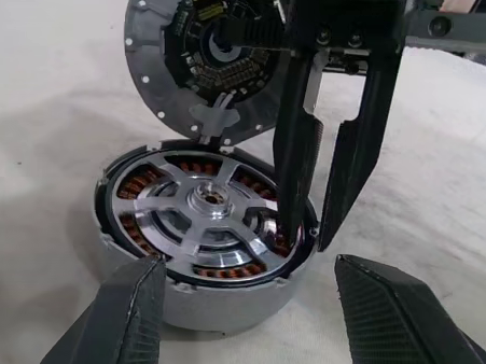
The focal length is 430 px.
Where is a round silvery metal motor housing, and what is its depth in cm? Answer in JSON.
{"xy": [188, 204], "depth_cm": 17.6}
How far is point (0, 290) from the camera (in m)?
0.162
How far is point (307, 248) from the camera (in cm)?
17.2
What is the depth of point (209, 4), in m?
0.174
